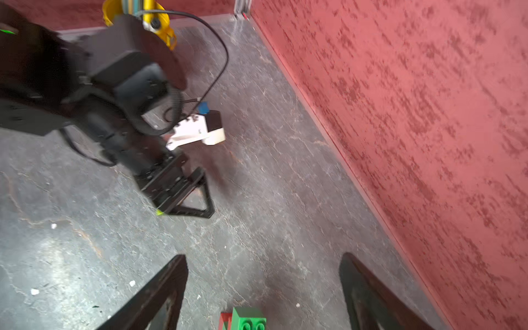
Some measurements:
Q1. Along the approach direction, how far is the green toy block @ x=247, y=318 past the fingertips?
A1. 4.8 cm

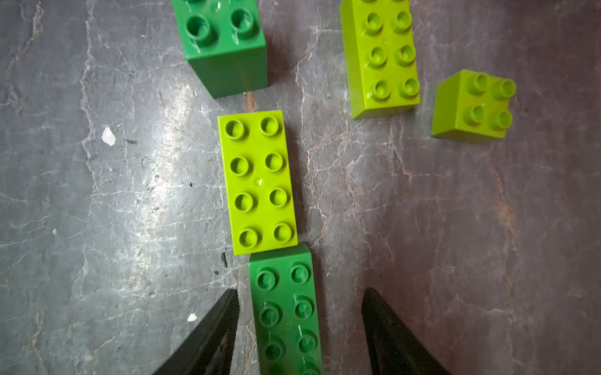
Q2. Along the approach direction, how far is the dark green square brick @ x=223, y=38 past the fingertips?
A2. 3.4 cm

